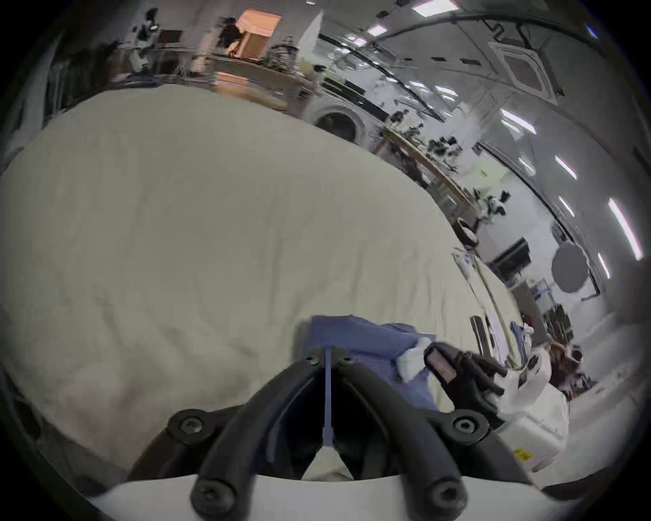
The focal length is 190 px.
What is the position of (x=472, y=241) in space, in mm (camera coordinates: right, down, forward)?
(3050, -402, 3261)

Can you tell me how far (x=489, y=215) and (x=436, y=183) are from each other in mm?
1801

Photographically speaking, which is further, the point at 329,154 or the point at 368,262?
the point at 329,154

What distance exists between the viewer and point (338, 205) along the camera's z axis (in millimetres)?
434

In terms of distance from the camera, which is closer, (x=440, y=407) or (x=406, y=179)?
(x=440, y=407)

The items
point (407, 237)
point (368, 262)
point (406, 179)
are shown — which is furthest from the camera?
point (406, 179)

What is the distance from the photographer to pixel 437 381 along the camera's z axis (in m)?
0.292

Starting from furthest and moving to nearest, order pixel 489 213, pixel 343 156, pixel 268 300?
pixel 489 213
pixel 343 156
pixel 268 300

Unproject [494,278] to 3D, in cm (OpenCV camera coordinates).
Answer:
(213.3, 21.9, 182.8)

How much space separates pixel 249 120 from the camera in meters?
0.506

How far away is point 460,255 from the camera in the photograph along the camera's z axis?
67.3cm

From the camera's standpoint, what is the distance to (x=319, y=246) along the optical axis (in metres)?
0.326

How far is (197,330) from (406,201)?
32.31 inches

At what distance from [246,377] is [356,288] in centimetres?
21.5

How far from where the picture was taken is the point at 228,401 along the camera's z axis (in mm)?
140

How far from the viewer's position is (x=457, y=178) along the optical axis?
432.6 cm

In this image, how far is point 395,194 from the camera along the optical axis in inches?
28.40

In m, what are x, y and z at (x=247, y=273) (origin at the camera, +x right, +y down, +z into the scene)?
(-0.099, 0.016, 0.231)

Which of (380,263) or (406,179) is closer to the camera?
(380,263)

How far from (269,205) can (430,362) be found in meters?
0.335

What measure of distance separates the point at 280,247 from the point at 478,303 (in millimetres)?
737

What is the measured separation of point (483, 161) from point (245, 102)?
5.864m

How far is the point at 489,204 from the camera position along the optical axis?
9.261 ft
